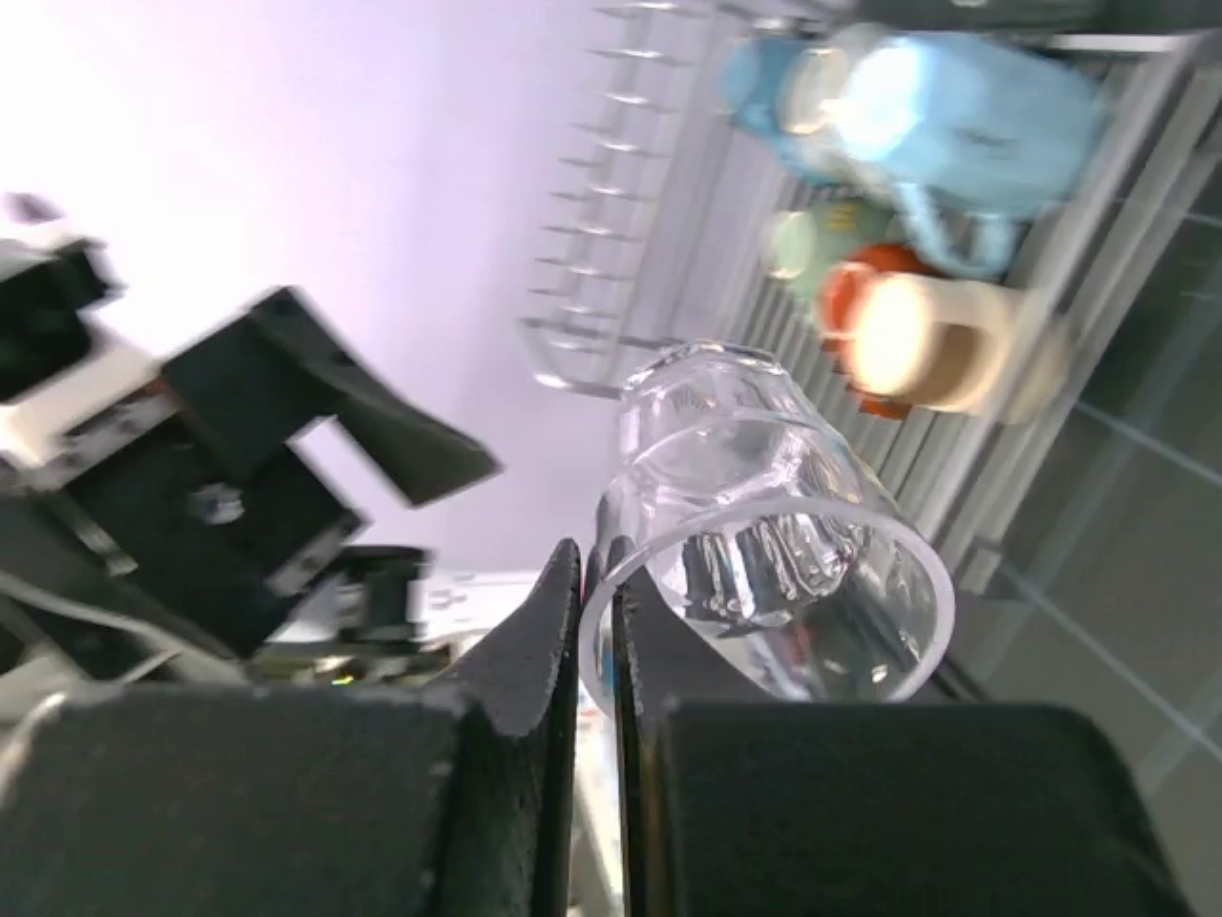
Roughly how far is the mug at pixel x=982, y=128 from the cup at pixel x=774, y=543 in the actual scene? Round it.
Roughly 31 cm
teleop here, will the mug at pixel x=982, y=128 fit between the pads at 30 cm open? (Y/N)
Y
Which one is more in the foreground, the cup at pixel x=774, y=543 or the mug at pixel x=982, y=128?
The cup
